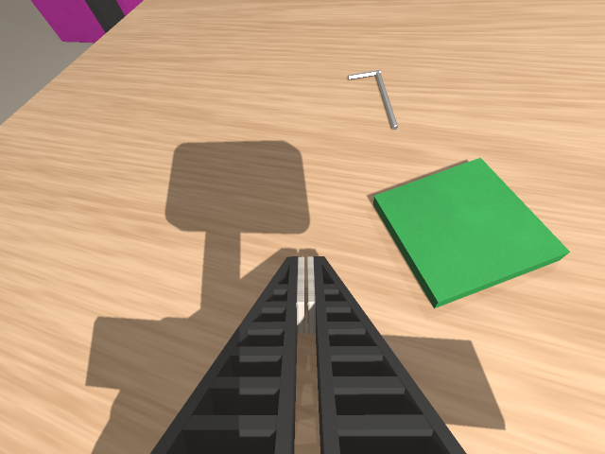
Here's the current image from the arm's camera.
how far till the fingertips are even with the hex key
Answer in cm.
9.3 cm.
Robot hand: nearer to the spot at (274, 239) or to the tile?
The spot at (274, 239).
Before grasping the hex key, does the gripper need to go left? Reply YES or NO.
NO.
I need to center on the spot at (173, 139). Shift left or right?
Left.
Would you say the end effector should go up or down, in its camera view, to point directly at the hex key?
Up.
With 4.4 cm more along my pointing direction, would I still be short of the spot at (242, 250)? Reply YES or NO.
NO.
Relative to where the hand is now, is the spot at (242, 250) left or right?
Left.
